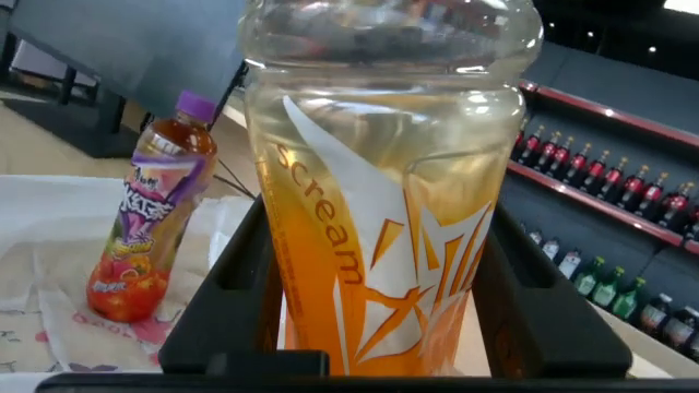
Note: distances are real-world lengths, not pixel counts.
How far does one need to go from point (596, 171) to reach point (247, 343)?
6.025ft

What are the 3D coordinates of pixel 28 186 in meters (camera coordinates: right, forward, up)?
(-0.285, 0.315, 0.010)

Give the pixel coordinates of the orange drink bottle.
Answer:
(381, 218)

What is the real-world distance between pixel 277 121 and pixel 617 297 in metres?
1.961

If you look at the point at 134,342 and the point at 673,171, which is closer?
the point at 134,342

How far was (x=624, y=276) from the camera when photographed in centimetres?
167.7

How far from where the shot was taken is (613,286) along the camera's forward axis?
1.537 metres

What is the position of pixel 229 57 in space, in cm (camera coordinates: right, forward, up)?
(-21.6, 64.4, 25.4)

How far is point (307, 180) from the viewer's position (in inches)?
2.76

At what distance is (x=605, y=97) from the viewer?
162.1cm

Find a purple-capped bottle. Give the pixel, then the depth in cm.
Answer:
[147,240], 31.6 cm

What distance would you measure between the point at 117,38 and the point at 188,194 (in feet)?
1.957

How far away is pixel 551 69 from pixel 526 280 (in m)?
2.089

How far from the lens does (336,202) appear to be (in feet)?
0.235

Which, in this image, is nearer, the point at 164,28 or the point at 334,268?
the point at 334,268

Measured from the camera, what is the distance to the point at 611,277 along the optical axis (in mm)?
1547

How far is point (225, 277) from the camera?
3.19 inches

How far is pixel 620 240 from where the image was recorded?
1.683 m

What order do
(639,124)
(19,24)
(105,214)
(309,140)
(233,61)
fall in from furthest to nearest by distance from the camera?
(639,124), (19,24), (233,61), (105,214), (309,140)
